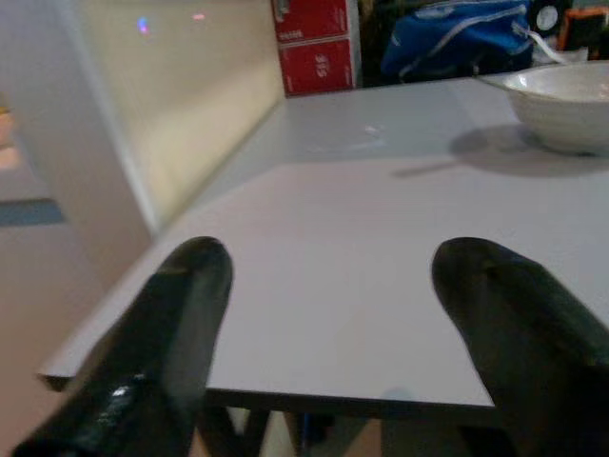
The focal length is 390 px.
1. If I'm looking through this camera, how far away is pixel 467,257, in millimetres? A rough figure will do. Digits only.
86
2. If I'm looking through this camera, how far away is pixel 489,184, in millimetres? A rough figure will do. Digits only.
344
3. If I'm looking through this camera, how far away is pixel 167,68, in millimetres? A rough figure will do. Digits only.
409
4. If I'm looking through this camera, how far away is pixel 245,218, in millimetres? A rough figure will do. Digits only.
360
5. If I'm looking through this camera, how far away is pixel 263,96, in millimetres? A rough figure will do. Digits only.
734
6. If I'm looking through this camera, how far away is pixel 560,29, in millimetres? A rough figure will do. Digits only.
827
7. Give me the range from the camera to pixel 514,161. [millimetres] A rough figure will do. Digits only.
375
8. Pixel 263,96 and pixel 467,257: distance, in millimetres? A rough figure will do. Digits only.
703
